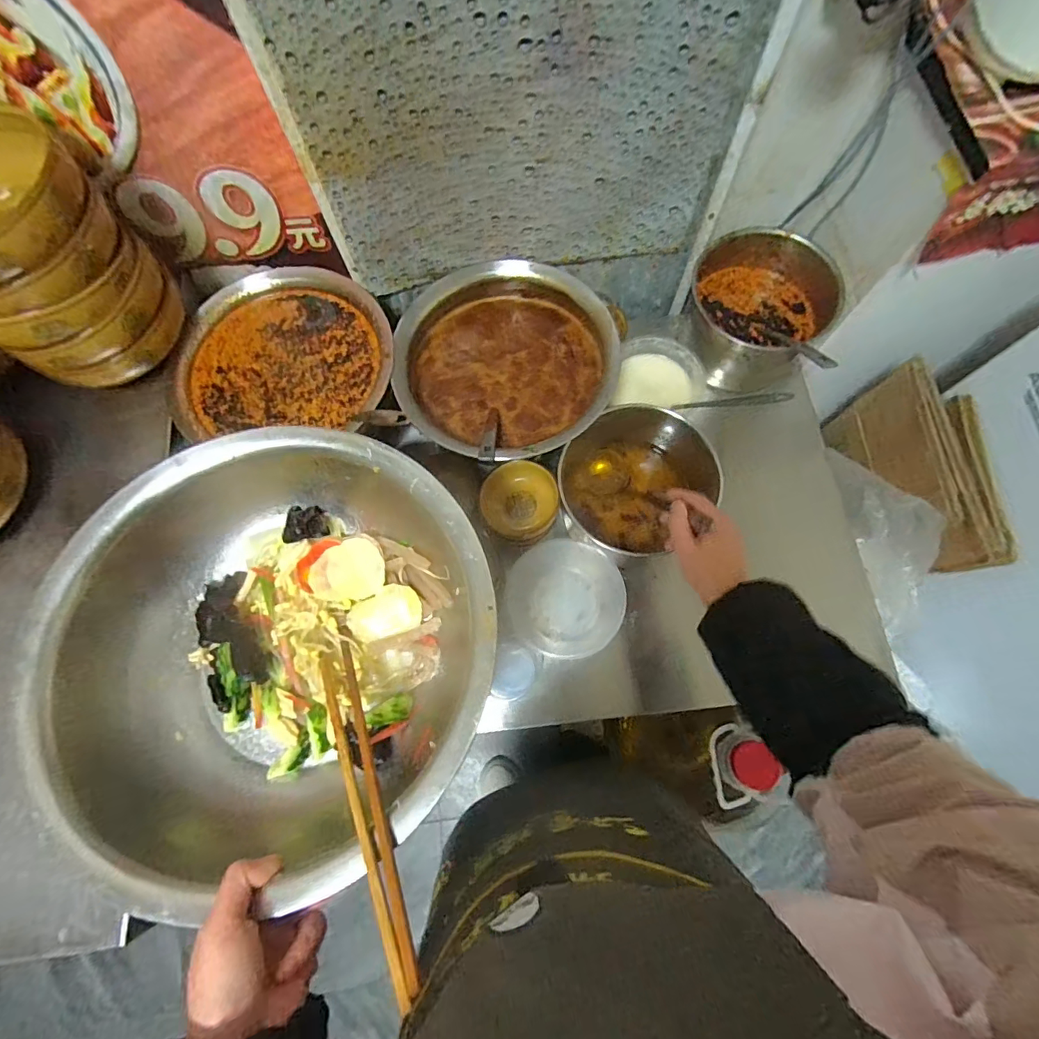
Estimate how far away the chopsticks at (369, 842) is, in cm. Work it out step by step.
Opposite edges: (327, 654), (408, 1014)
Actual size ~ 26.1 cm
Size in pixels = sqrt((408 - 327)**2 + (1014 - 654)**2) = 369 px
Focal length ~ 500 px
Distance from the camera = focal length * actual size / size in pixels = 500 * 26.1 / 369 = 35.4 cm
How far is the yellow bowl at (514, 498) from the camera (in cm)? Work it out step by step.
Opposite edges: (521, 460), (521, 545)
Actual size ~ 11.2 cm
Size in pixels = 545 - 460 = 85 px
Distance from the camera = focal length * actual size / size in pixels = 500 * 11.2 / 85 = 65.9 cm
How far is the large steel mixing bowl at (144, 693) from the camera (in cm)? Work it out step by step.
Opposite edges: (271, 427), (271, 916)
Actual size ~ 41.7 cm
Size in pixels = 916 - 427 = 489 px
Distance from the camera = focal length * actual size / size in pixels = 500 * 41.7 / 489 = 42.6 cm
